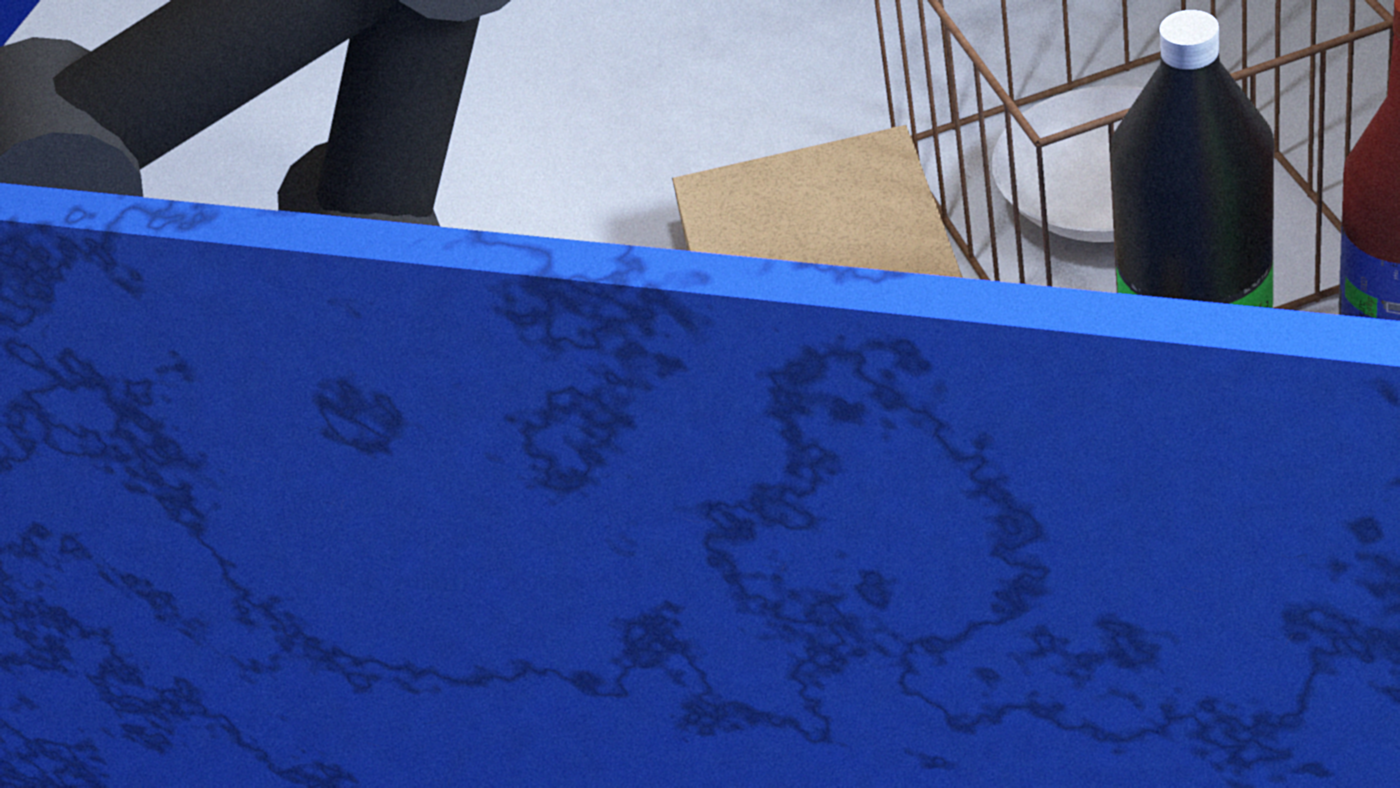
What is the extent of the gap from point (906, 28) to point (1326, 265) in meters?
0.408

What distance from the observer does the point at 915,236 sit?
157.5 centimetres

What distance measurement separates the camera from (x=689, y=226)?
1.619 metres

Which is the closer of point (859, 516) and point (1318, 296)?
point (859, 516)

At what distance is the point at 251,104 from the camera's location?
189.5 centimetres

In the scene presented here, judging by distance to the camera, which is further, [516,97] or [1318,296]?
[516,97]

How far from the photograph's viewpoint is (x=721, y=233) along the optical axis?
1.609 meters

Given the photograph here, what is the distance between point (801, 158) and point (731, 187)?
53mm

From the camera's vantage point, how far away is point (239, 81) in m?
1.403

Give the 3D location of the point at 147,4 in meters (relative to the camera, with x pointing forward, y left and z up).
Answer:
(2.022, 0.462, 0.326)

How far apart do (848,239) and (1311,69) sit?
1.035 feet

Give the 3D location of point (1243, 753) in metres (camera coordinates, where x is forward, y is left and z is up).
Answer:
(0.897, -0.202, -0.133)

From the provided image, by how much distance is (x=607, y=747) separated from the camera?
1031 mm

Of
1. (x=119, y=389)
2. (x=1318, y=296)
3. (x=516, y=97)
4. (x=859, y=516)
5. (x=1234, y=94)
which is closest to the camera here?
(x=859, y=516)

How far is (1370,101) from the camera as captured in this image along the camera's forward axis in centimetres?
168.4

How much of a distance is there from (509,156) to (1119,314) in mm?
1068

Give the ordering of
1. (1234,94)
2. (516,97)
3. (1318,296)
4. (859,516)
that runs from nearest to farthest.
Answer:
(859,516), (1234,94), (1318,296), (516,97)

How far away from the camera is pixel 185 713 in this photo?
1.125m

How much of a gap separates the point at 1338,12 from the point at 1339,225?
9.55 inches

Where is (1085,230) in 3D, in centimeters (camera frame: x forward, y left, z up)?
(157.5, -25.1, 10.7)

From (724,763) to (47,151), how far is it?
60.8cm

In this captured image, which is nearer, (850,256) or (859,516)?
(859,516)

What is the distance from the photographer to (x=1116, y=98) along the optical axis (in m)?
1.676
